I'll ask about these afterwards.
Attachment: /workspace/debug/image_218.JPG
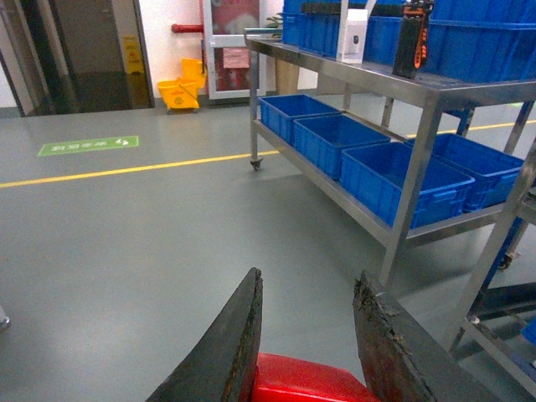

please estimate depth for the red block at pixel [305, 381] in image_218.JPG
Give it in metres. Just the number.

0.08

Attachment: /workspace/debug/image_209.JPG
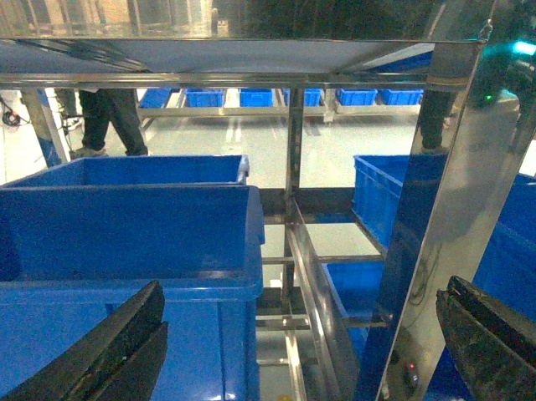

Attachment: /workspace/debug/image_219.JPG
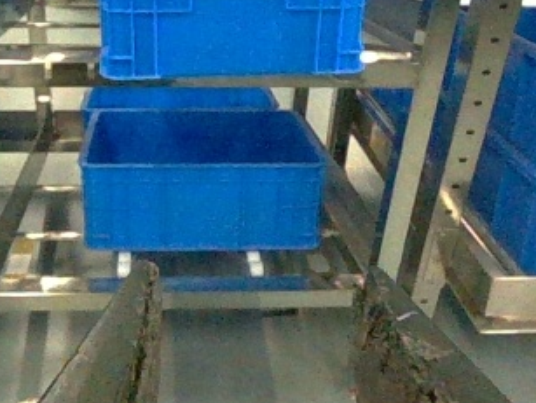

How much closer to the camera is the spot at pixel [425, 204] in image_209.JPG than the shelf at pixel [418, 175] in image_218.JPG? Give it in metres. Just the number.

0.86

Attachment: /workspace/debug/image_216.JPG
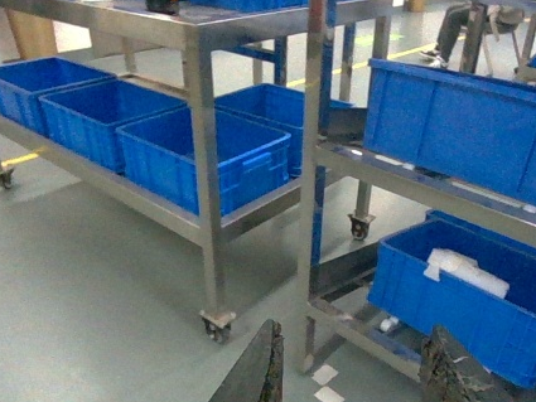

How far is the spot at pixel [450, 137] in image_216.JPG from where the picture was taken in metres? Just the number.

0.91

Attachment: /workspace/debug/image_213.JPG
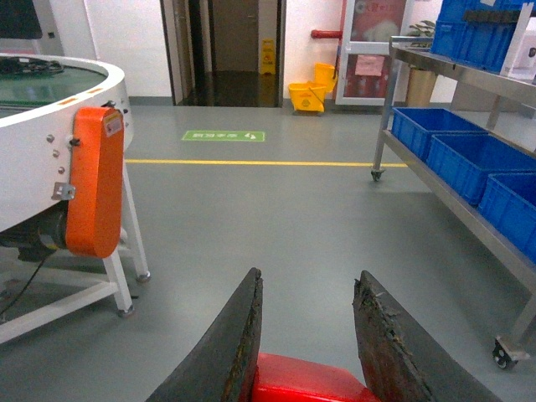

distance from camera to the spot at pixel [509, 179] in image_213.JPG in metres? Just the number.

1.34

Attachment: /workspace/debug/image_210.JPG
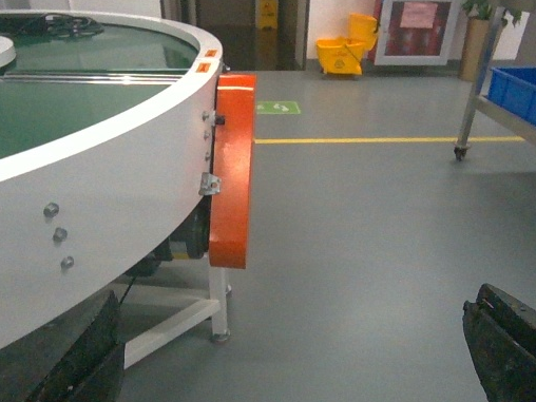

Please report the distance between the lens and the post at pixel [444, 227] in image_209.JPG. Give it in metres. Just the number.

0.17

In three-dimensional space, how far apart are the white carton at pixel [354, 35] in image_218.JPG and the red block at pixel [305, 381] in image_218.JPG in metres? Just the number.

1.50

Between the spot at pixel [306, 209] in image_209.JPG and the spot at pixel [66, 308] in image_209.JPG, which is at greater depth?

spot at pixel [306, 209] in image_209.JPG

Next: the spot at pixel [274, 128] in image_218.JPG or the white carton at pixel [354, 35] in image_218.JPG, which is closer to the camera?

white carton at pixel [354, 35] in image_218.JPG

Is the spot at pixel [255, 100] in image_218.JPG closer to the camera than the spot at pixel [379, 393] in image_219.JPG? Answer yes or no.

No

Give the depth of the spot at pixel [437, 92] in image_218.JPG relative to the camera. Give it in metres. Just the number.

0.90

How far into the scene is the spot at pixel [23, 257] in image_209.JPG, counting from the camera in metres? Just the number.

0.62

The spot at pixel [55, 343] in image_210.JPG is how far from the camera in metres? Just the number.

0.08

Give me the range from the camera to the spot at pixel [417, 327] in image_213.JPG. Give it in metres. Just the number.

0.08

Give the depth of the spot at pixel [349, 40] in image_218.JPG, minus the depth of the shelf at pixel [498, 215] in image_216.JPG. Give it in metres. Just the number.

0.55

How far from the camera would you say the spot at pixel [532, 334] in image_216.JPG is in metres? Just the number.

0.97

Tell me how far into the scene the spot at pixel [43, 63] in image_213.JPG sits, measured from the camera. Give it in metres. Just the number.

1.64

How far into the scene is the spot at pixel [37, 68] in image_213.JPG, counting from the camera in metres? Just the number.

1.54

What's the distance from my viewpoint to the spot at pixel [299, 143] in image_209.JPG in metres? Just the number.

0.93

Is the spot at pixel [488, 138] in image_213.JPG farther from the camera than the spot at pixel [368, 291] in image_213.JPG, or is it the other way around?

spot at pixel [488, 138] in image_213.JPG

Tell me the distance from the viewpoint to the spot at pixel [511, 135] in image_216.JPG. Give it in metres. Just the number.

0.83

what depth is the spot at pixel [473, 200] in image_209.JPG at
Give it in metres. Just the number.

0.16

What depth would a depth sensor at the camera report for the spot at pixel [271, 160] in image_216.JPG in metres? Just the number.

1.46

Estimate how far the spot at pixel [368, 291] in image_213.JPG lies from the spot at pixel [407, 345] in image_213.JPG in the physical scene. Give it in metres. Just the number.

0.02

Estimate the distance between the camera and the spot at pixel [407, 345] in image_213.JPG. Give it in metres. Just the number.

0.07

